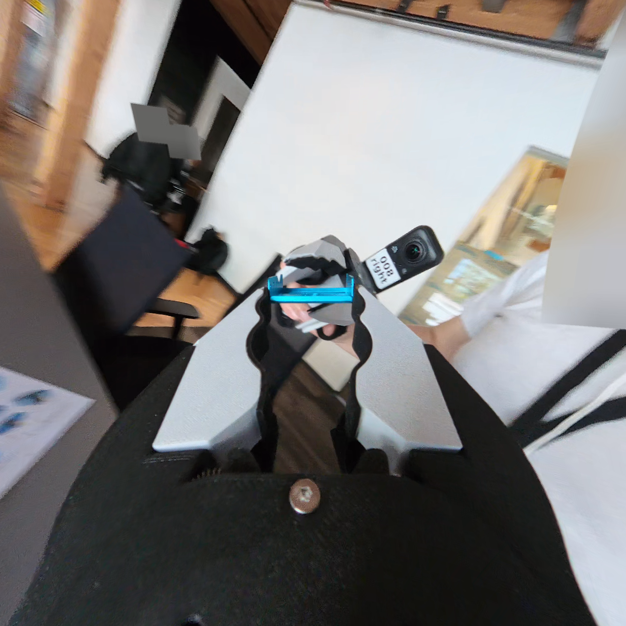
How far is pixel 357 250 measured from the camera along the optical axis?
2.387 meters

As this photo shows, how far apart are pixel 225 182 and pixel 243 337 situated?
3.681 m

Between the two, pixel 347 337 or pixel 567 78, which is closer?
pixel 347 337

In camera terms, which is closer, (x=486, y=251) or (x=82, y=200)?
(x=486, y=251)

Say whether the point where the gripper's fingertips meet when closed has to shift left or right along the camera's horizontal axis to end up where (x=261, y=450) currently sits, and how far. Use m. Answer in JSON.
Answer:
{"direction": "left", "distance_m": 0.126}

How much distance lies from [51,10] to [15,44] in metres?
1.741

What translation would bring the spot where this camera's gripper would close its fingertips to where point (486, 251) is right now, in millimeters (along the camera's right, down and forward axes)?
(1292, -441, 1805)

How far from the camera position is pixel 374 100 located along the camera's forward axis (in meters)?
2.333

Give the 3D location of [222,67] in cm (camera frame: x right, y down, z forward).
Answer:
(-158.7, -429.3, 458.9)

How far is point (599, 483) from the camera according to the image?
20.6 centimetres

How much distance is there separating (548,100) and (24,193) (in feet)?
13.863

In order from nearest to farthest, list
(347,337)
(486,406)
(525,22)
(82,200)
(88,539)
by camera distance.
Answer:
(88,539), (486,406), (347,337), (525,22), (82,200)

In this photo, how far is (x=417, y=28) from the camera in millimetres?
2167

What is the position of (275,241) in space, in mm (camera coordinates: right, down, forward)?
(-401, -776, 2847)

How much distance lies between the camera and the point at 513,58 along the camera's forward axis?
72.88 inches

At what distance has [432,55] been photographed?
2.110m

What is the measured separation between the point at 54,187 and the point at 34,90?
382.9cm

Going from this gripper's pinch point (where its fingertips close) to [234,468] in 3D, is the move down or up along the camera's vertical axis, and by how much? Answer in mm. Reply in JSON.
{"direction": "down", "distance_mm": 49}

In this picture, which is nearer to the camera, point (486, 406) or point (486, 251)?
point (486, 406)

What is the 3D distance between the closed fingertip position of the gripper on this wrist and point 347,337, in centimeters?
22.1

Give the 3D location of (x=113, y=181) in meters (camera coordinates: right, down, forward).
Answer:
(-2.654, -1.756, 3.496)

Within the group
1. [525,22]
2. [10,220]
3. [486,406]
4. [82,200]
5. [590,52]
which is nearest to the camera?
[486,406]

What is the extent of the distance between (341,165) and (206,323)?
1918mm

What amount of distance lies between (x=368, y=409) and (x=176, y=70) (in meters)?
6.044

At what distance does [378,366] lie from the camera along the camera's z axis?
8.4 cm

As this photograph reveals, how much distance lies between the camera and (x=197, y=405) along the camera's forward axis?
0.072 metres

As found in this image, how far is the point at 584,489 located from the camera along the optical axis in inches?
8.30
